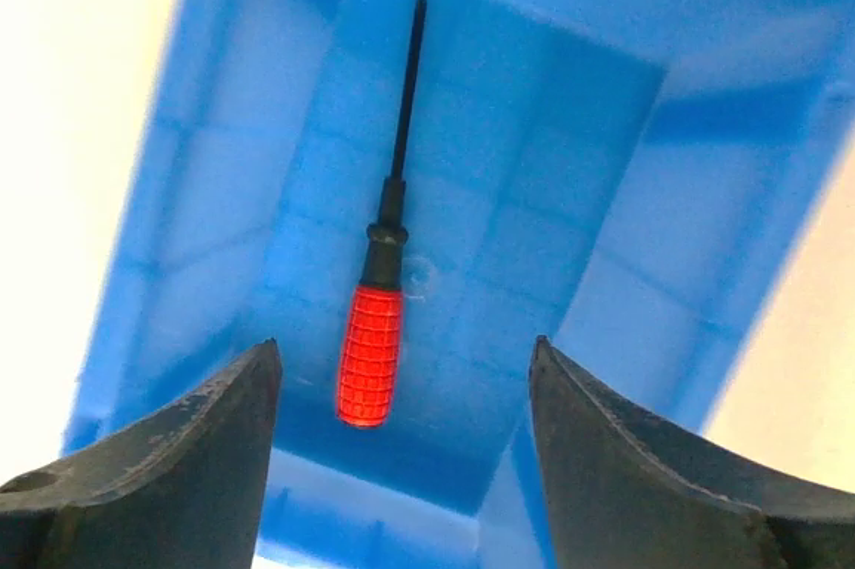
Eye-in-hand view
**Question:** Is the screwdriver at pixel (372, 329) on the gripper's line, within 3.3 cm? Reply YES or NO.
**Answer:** NO.

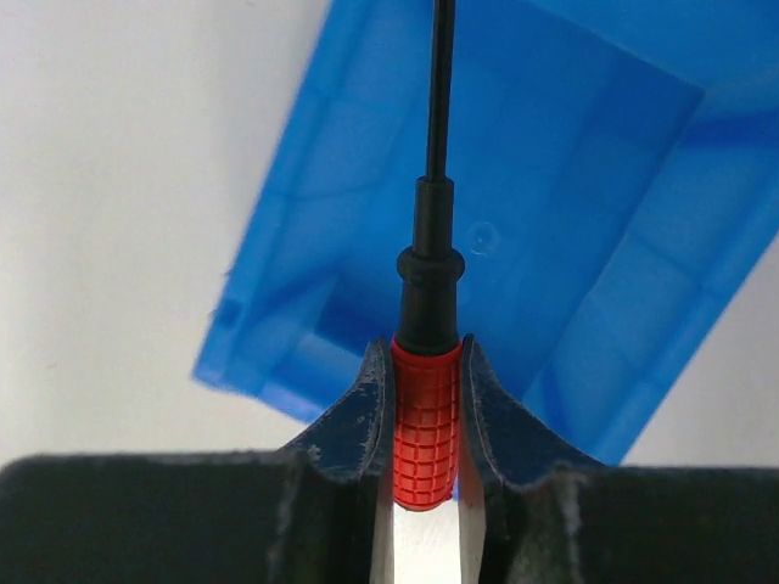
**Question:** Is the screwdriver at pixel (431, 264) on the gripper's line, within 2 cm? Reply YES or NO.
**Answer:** NO.

